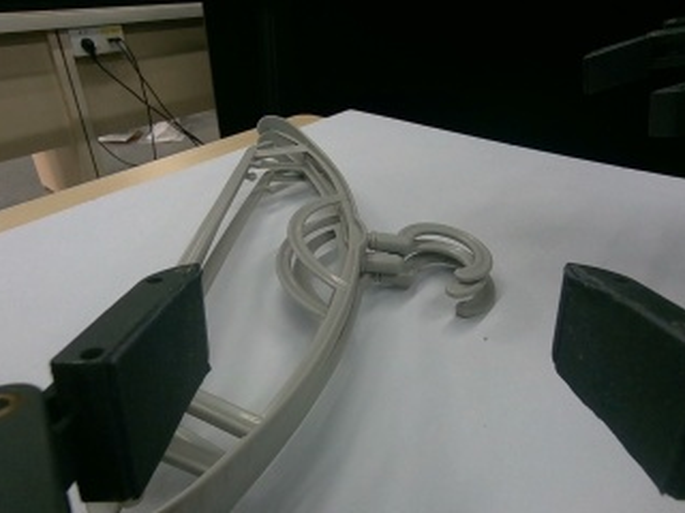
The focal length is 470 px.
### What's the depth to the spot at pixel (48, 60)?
1410 millimetres

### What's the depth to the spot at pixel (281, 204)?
431 millimetres

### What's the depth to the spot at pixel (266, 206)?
428 millimetres

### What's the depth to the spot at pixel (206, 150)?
607 millimetres

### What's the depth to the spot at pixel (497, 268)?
345 millimetres

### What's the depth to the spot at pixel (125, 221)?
402 millimetres

